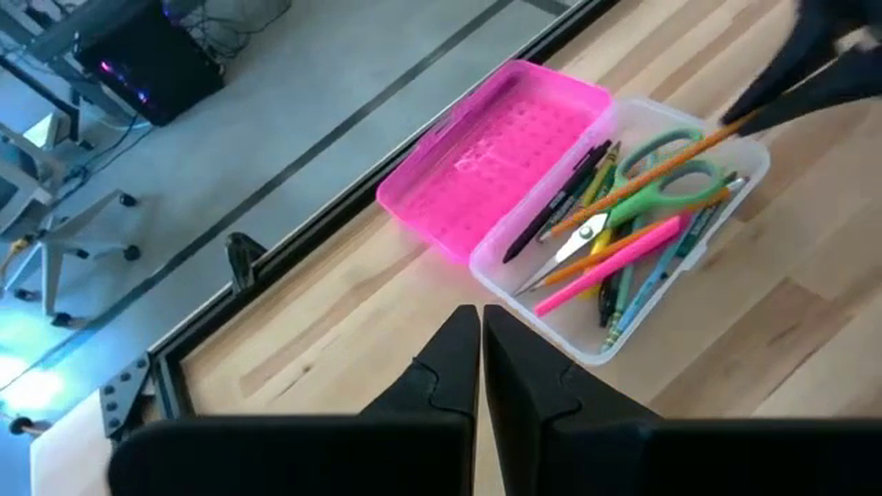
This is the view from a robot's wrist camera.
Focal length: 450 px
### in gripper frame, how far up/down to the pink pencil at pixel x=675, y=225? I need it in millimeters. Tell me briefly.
It's 39 millimetres down in the gripper's frame.

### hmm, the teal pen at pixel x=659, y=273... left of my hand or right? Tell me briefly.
Right for the teal pen at pixel x=659, y=273.

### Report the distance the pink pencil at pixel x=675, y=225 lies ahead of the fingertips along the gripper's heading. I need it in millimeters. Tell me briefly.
224 millimetres forward.

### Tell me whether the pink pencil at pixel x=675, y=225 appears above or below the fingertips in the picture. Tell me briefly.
The pink pencil at pixel x=675, y=225 appears above the fingertips in the picture.

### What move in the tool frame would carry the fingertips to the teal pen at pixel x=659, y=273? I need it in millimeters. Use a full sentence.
You'd move 149 millimetres to the right, 72 millimetres down and 210 millimetres forward.

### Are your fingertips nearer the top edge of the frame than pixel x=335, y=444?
Yes.

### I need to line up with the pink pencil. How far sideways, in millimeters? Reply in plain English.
163 millimetres to the right to line up with the pink pencil.

